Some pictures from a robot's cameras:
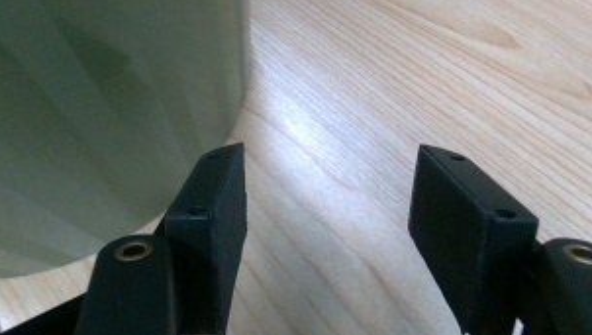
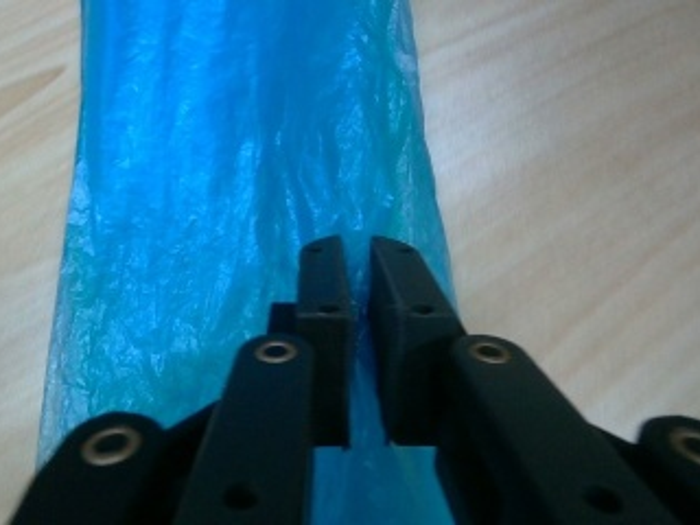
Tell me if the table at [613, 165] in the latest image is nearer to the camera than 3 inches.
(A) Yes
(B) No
B
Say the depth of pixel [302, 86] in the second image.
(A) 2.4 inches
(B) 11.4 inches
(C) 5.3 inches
C
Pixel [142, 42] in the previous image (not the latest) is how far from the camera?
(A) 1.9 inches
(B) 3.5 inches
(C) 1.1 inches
B
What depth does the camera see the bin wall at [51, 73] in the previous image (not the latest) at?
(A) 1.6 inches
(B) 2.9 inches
B
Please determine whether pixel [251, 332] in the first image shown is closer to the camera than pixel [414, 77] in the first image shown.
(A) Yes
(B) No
A
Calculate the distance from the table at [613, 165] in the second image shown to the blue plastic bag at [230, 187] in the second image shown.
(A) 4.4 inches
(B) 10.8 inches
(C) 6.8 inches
A
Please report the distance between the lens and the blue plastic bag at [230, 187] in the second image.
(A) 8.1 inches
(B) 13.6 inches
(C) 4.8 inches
C
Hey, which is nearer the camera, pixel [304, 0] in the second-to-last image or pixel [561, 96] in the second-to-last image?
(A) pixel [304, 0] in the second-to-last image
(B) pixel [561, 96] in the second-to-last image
B
